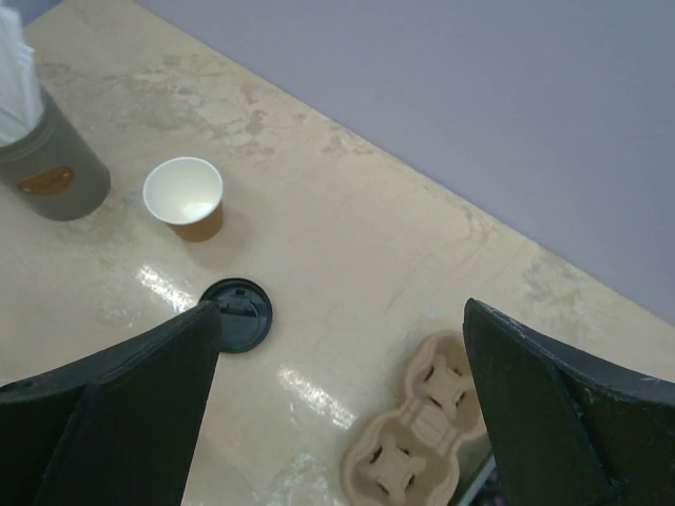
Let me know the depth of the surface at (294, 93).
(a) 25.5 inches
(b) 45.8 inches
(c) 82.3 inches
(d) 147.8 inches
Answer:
(a) 25.5 inches
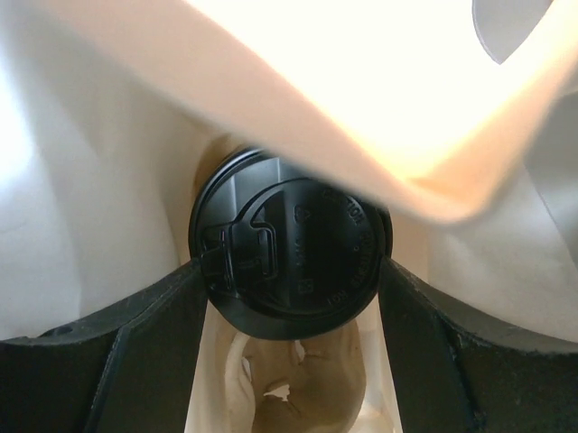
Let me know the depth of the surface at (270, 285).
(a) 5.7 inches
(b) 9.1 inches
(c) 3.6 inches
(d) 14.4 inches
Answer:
(a) 5.7 inches
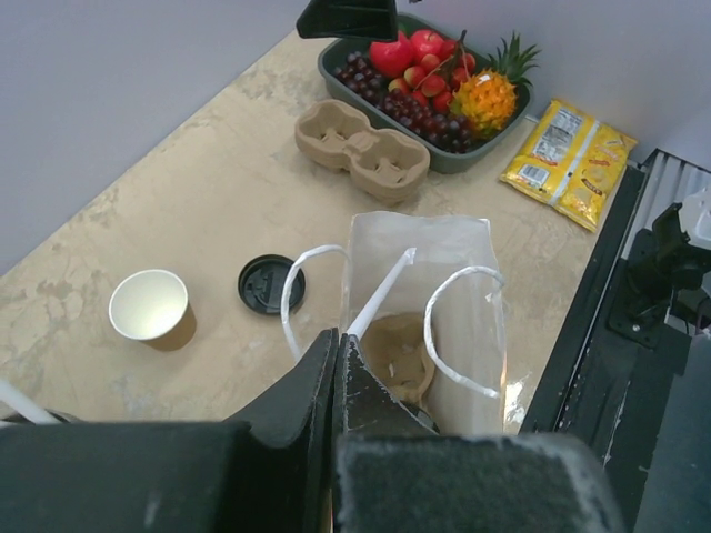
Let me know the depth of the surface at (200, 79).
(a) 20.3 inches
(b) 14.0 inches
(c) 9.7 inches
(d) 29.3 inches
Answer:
(d) 29.3 inches
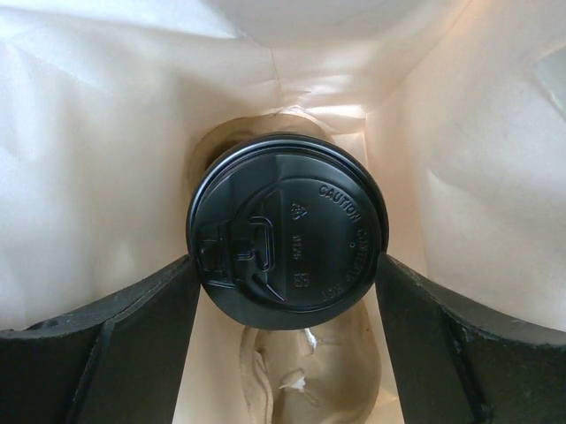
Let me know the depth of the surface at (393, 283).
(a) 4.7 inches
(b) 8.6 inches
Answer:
(a) 4.7 inches
